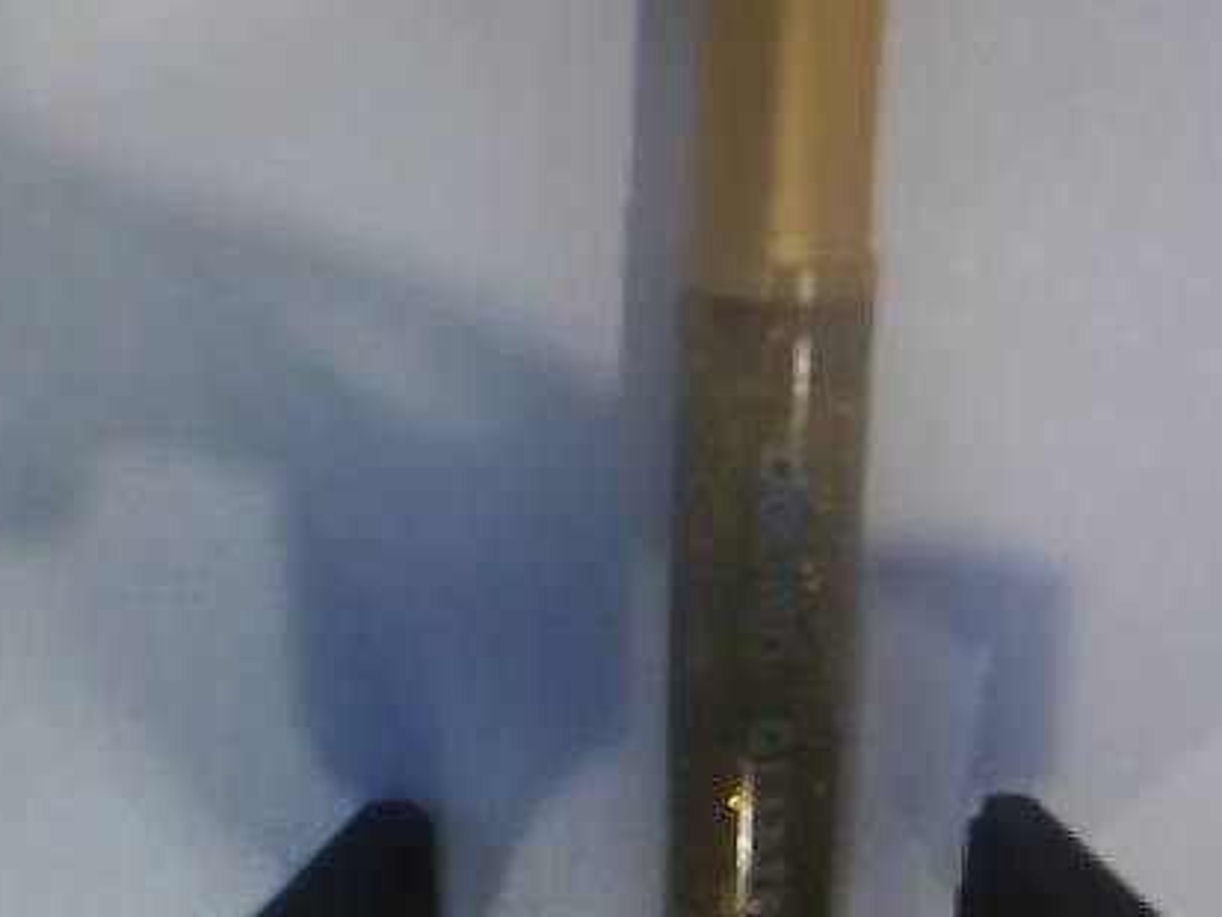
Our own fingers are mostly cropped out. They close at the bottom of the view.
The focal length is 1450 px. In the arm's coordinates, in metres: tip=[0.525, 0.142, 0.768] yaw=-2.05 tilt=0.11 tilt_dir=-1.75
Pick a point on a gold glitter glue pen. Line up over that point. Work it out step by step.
Gold glitter glue pen: pixel (779, 273)
Where the gripper would land: (692, 896)
Offset right in the picture ≈ 0.004 m
Offset up in the picture ≈ 0.053 m
Picture right, in the arm's axes = (cos(yaw), sin(yaw)) = (cos(-2.05), sin(-2.05)) = (-0.461, -0.887)
Picture up, in the arm's axes = (-sin(yaw), cos(yaw)) = (0.887, -0.461)
Move = offset right · picture right + offset up · picture up = 0.004 · (-0.461, -0.887) + 0.053 · (0.887, -0.461) = (0.045, -0.028) m
Goal = tip + move = (0.525, 0.142) + (0.045, -0.028) = (0.570, 0.114) m
Length of the move = √(0.045² + (-0.028)²) = 0.053 m
Lined up before moving (within 0.02 m)? 0.053 ≥ 0.02, so no
